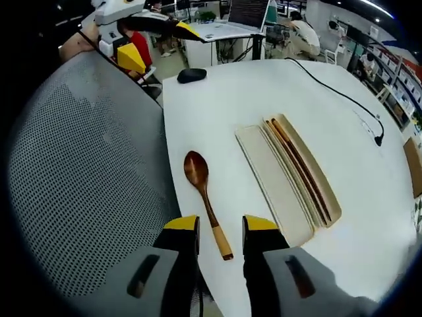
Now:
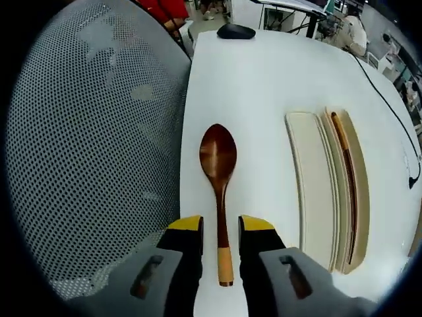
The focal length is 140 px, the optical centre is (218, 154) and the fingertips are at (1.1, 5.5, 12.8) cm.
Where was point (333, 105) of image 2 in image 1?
[272, 113]
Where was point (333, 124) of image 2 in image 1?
[274, 127]
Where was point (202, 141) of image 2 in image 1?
[184, 164]
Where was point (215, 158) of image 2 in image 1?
[194, 172]
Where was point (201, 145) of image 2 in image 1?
[184, 166]
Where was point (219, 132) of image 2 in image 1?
[193, 155]
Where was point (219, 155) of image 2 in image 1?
[197, 170]
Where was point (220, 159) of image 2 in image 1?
[198, 172]
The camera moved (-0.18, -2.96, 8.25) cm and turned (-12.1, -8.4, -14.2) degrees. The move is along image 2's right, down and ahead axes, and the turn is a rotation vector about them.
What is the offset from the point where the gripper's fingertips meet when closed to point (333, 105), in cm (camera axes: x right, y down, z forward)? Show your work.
Match in image 1: (272, 113)
Lens distortion: too large to triangulate
Estimated depth ≈ 16.8 cm
Right of the camera ≈ 19.8 cm
Down from the camera ≈ -8.4 cm
Offset = (right, down, depth) − fingertips = (19.8, -8.4, 16.8) − (1.1, 5.5, 12.8) = (18.7, -13.9, 4.0) cm
Would closing now pinch that exact spot? no
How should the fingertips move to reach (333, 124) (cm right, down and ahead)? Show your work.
Match in image 1: (274, 127)
Lens distortion: too large to triangulate
Estimated depth ≈ 14.7 cm
Right of the camera ≈ 16.6 cm
Down from the camera ≈ -4.3 cm
Offset = (right, down, depth) − fingertips = (16.6, -4.3, 14.7) − (1.1, 5.5, 12.8) = (15.5, -9.8, 1.9) cm
Would closing now pinch that exact spot? no
